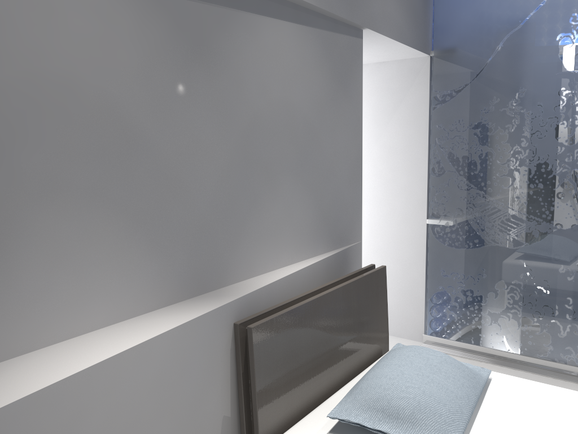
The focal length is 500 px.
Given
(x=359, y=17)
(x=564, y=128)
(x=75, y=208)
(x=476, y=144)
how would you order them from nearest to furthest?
(x=75, y=208), (x=359, y=17), (x=564, y=128), (x=476, y=144)

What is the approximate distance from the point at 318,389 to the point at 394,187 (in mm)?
1955

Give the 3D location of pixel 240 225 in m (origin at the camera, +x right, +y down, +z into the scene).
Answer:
(-0.18, 0.03, 1.90)

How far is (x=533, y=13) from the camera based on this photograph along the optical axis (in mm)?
2936

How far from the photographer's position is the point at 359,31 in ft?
8.35

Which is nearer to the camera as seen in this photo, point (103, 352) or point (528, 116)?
point (103, 352)

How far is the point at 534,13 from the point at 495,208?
1.17 metres

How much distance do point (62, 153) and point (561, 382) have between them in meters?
2.99

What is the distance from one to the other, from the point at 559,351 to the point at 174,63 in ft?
9.28

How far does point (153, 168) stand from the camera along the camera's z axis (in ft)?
5.08

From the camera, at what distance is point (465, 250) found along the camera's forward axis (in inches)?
131

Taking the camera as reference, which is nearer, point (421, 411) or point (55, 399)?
point (55, 399)

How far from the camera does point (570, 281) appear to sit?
118 inches

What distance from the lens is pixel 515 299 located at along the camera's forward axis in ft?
10.4

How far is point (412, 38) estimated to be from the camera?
306 centimetres

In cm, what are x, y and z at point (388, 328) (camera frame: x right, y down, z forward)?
(49, 56, 250)

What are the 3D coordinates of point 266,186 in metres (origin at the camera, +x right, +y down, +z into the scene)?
(-0.09, -0.12, 2.01)

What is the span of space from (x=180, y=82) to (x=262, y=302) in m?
0.82

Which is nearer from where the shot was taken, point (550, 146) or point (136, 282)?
point (136, 282)

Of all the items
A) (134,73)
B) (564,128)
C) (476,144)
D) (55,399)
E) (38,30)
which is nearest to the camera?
(55,399)

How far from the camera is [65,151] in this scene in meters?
1.31

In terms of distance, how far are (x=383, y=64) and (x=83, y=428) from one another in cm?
306

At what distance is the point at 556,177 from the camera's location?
2965 millimetres
